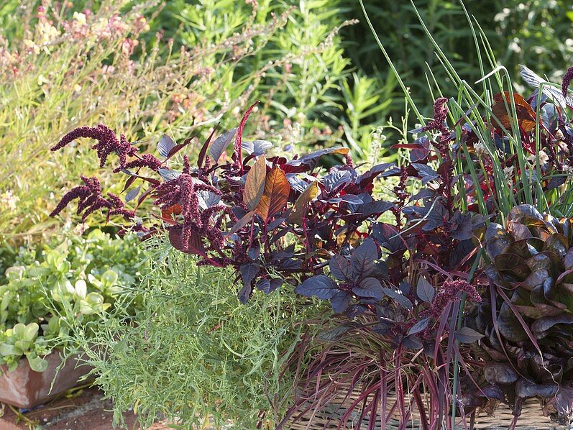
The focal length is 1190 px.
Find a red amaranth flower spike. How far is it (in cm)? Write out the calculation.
Pixel: (101, 143)
Endpoints: (64, 135), (135, 151)
Span in the image = sqrt((135 - 64)^2 + (151 - 135)^2) = 73 px
True span: about 10.0 cm
Depth = focal length * true span / span in the image = 1190 * 10.0 / 73 = 163.0 cm
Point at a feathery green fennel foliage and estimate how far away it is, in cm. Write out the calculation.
Pixel: (200, 354)
Endpoints: (98, 321), (292, 390)
Span in the image = sqrt((292 - 98)^2 + (390 - 321)^2) = 206 px
True span: about 30.9 cm
Depth = focal length * true span / span in the image = 1190 * 30.9 / 206 = 178.5 cm
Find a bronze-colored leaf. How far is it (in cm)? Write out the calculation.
Pixel: (266, 189)
Endpoints: (264, 157), (267, 220)
Span in the image = sqrt((267 - 264)^2 + (220 - 157)^2) = 63 px
True span: about 8.6 cm
Depth = focal length * true span / span in the image = 1190 * 8.6 / 63 = 162.4 cm
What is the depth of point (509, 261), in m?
1.652
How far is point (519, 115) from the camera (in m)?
1.748
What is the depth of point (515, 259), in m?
1.648
